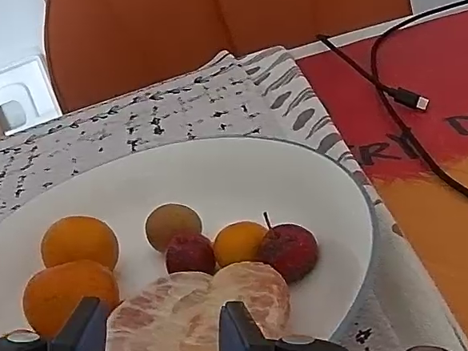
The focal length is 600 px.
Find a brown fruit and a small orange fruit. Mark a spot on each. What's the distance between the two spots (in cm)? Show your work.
Brown fruit: pixel (171, 220), depth: about 29.0 cm
Small orange fruit: pixel (78, 239), depth: about 27.8 cm
Gap across the image: about 4.5 cm
Depth gap = 29.0 - 27.8 = 1.2 cm
Distance = sqrt(gap across the image^2 + depth gap^2) = sqrt(4.5^2 + 1.2^2) = 4.7 cm
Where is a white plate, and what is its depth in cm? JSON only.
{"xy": [229, 177], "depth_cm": 30.5}
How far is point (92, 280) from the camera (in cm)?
24.9
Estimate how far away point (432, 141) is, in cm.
32.5
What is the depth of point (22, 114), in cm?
178.6
